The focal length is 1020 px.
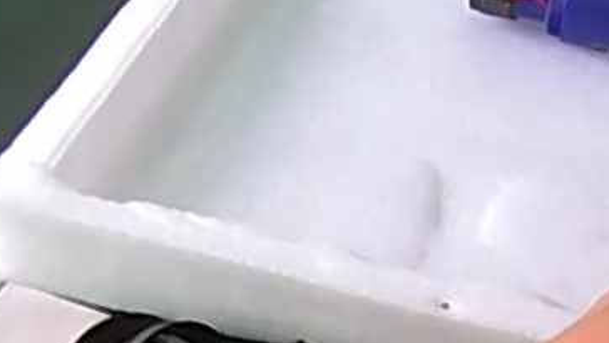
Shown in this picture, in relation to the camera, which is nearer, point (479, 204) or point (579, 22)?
point (479, 204)

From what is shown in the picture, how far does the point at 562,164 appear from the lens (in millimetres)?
431

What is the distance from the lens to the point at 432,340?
34.9 cm

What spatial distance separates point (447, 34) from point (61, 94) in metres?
0.18

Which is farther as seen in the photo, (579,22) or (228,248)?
(579,22)

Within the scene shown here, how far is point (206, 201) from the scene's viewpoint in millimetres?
409

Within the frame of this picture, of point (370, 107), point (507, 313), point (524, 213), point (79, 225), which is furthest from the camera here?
point (370, 107)

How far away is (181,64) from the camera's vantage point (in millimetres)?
459

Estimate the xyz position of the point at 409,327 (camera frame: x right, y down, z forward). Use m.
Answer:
(0.036, 0.053, 0.348)

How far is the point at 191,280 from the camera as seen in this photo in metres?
0.37

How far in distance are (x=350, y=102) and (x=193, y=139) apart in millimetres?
75

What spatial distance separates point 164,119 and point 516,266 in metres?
0.16

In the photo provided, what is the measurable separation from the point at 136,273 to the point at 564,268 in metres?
0.16

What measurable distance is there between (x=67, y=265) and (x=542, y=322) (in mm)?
174

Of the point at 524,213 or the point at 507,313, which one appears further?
the point at 524,213

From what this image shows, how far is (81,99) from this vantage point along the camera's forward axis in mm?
427

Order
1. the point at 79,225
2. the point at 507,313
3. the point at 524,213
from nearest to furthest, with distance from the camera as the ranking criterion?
the point at 507,313 < the point at 79,225 < the point at 524,213

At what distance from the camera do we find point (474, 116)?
45.5 cm

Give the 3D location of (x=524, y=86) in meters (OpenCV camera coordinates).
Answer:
(0.102, -0.040, 0.468)

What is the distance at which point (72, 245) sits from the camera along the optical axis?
379mm

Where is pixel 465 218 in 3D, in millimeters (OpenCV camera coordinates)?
(65, 19, 410)

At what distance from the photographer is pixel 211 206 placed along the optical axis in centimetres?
40.9

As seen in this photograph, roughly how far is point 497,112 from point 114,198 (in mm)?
174
